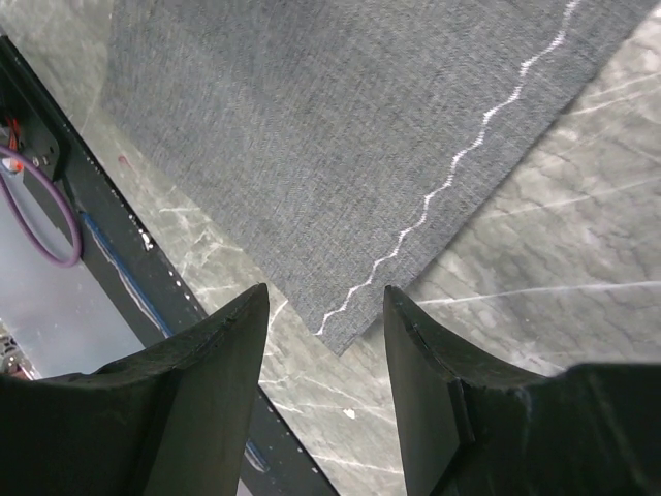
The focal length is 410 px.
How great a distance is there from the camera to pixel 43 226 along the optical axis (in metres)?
0.45

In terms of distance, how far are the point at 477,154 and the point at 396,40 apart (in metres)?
0.06

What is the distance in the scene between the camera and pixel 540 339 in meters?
0.20

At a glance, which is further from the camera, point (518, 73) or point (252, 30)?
point (252, 30)

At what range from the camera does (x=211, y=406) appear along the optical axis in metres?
0.09

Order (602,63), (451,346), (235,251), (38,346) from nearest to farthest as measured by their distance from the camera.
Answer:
(451,346) < (602,63) < (235,251) < (38,346)

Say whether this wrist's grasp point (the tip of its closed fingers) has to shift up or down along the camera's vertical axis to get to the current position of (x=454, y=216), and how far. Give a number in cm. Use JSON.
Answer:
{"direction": "up", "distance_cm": 3.3}

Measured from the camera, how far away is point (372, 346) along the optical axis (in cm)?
25.7

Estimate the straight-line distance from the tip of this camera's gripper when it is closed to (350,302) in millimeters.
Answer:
106

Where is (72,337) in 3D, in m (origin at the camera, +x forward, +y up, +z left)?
(0.518, -0.118, 0.343)

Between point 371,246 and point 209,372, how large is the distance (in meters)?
0.16

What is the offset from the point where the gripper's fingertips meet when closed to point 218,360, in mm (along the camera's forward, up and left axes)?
(-60, -7, 21)

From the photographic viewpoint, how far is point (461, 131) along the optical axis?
0.600ft

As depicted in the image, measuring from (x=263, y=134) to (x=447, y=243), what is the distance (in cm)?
12.6

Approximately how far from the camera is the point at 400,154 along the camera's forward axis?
7.95 inches

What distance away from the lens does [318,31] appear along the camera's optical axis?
202 mm

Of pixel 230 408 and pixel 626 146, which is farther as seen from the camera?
pixel 626 146

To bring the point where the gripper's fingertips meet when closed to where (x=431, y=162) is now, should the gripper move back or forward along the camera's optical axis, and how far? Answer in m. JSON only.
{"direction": "forward", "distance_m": 0.046}

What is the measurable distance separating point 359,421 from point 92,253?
1.018 feet

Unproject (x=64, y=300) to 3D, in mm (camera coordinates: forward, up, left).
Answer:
(489, -66, 334)

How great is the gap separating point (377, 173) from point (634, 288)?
126 mm

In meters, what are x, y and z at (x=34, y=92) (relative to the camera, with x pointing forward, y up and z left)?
(0.364, 0.139, 0.275)

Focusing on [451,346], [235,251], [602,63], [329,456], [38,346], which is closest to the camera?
[451,346]

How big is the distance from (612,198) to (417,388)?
0.13 meters

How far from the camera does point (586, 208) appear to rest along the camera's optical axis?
0.17 metres

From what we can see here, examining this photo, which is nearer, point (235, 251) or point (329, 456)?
point (235, 251)

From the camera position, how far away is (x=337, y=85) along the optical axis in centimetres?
20.7
